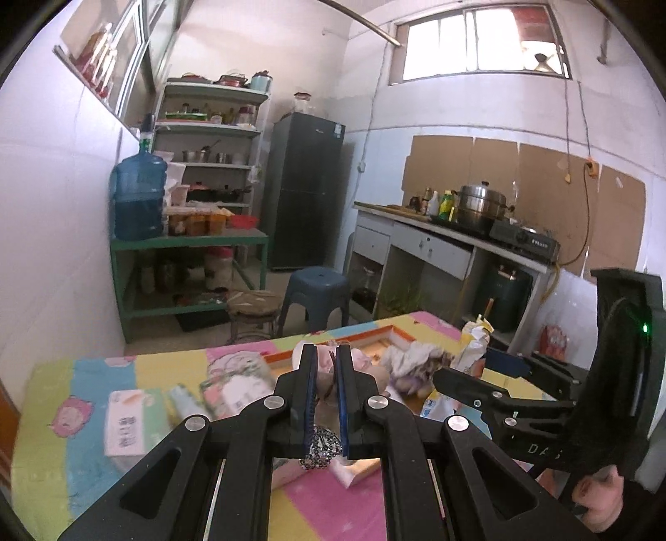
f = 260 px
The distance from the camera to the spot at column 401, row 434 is 0.2 ft.
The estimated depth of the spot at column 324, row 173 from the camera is 7.4 ft.
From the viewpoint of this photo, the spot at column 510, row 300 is 3.1 ft away.
